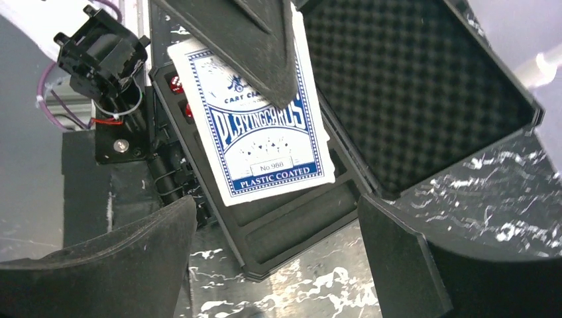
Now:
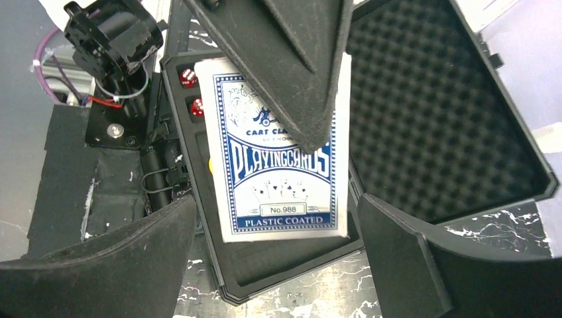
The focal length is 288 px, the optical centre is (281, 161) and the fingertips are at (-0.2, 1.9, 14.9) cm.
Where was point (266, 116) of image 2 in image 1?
[238, 83]
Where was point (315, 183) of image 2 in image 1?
[295, 136]
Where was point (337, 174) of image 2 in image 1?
[313, 124]
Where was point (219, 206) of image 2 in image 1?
[214, 173]
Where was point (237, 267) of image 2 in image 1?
[254, 248]
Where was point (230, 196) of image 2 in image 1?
[222, 162]
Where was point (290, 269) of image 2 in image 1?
[304, 241]
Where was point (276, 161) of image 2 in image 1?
[256, 122]
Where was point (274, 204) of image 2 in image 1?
[263, 162]
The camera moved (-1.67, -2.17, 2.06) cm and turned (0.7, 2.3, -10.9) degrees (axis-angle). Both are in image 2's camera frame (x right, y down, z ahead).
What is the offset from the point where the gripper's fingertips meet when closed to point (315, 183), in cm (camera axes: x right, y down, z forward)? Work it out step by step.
Same point in image 1: (295, 136)
Lens distortion: small
Without the rotation = (295, 136) rotated by (-0.7, -2.3, 10.9) degrees = (288, 142)
Parallax in y = 142 − 183 = -41 px
Pixels from centre = 142 − 161 = -19 px
Depth = (focal length × move down − pixels from centre × move ahead) / parallax = (288 × (-2.17) − (-19) × 2.06) / (-41) = (-624.96 − (-39.14)) / (-41) = -585.82 / (-41) = 14.3 cm
Right of the camera = (x − centre x) × depth / focal length = (315 − 281) × 14.3 / 288 = 1.7 cm
Down from the camera = (y − centre y) × depth / focal length = (183 − 161) × 14.3 / 288 = 1.1 cm
Offset = (right, down, depth) − fingertips = (1.7, 1.1, 14.3) − (-0.2, 1.9, 14.9) = (1.9, -0.8, -0.6) cm
Between the fingers? maybe
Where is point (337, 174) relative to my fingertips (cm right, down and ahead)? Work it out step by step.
Same point in image 1: (313, 124)
Lens distortion: small
Without the rotation = (313, 124) rotated by (-0.7, -2.3, 10.9) degrees = (307, 133)
Parallax in y = 133 − 174 = -41 px
Pixels from centre = 133 − 161 = -28 px
Depth = (focal length × move down − pixels from centre × move ahead) / parallax = (288 × (-2.17) − (-28) × 2.06) / (-41) = (-624.96 − (-57.68)) / (-41) = -567.28 / (-41) = 13.8 cm
Right of the camera = (x − centre x) × depth / focal length = (337 − 281) × 13.8 / 288 = 2.7 cm
Down from the camera = (y − centre y) × depth / focal length = (174 − 161) × 13.8 / 288 = 0.6 cm
Offset = (right, down, depth) − fingertips = (2.7, 0.6, 13.8) − (-0.2, 1.9, 14.9) = (2.9, -1.3, -1.1) cm
Between the fingers? maybe
